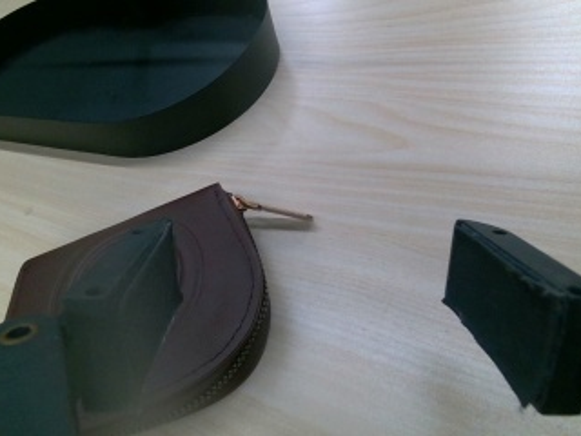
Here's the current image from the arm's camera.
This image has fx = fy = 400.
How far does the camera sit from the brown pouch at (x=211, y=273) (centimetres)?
about 14.8 cm
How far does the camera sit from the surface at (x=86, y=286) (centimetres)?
about 7.0 cm
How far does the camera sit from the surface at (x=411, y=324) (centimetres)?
about 14.7 cm
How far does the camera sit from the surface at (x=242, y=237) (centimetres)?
about 15.6 cm
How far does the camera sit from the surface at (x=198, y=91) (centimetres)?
about 21.0 cm
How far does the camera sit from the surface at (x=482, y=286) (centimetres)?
about 8.7 cm
